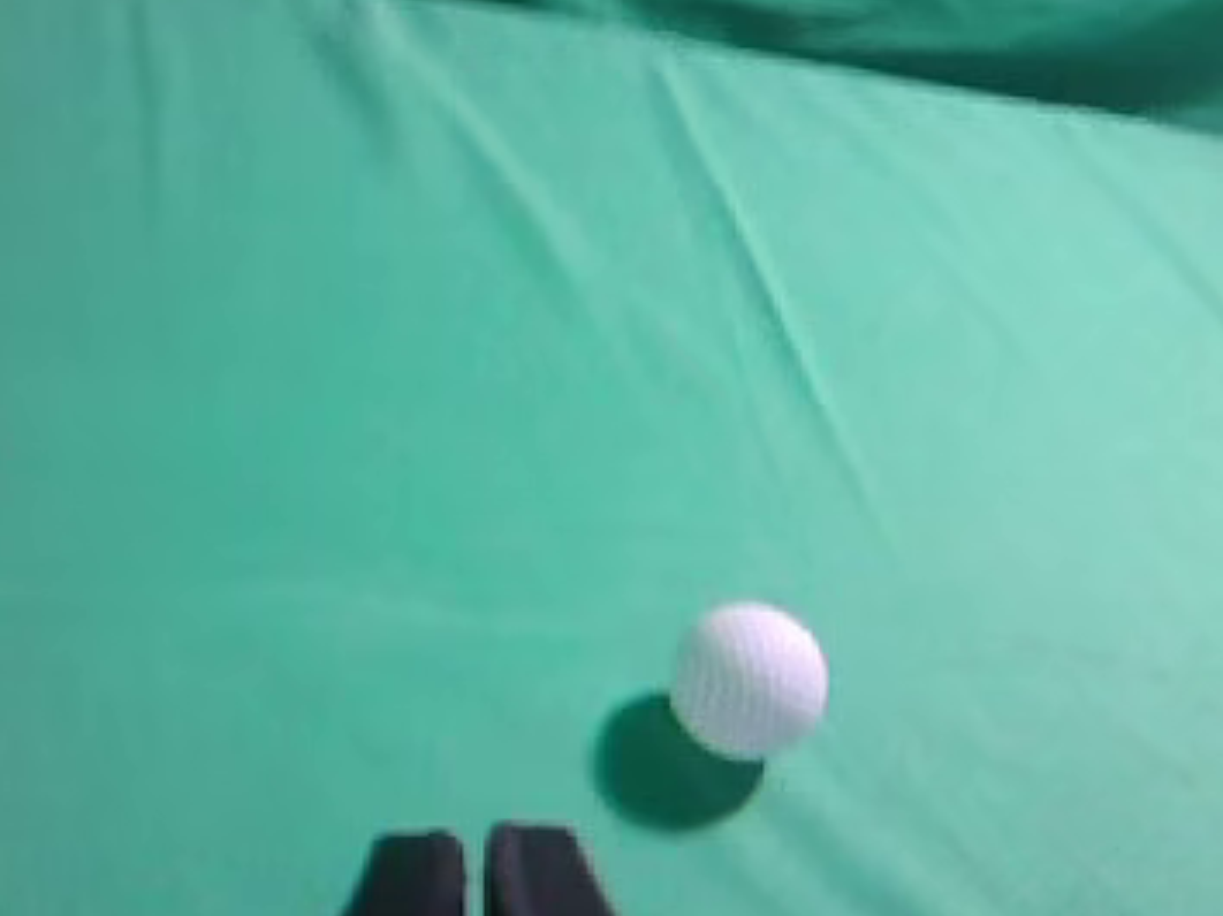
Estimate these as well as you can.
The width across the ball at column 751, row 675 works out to 3.8 centimeters.
